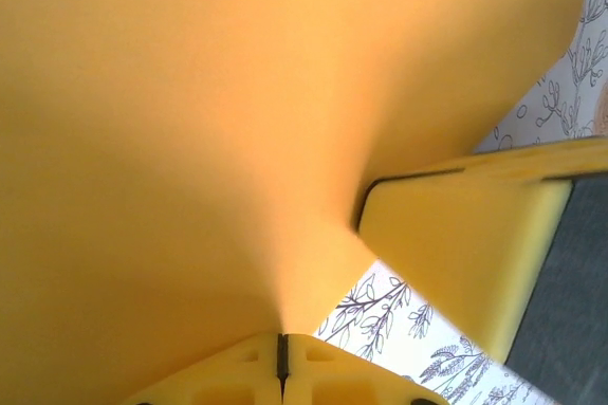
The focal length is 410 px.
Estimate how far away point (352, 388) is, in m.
0.071
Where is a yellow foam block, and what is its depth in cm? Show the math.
Pixel: (467, 240)
Edge pixels: (365, 205), (537, 272)
Size in the image = sqrt((537 - 365)**2 + (272 - 205)**2) = 185 px
Real size ~ 3.7 cm
Distance from the camera = focal length * real size / size in the image = 410 * 3.7 / 185 = 8.2 cm
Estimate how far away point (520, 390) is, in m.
0.213
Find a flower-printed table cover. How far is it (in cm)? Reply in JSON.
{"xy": [383, 323], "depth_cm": 11.9}
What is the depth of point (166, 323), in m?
0.075
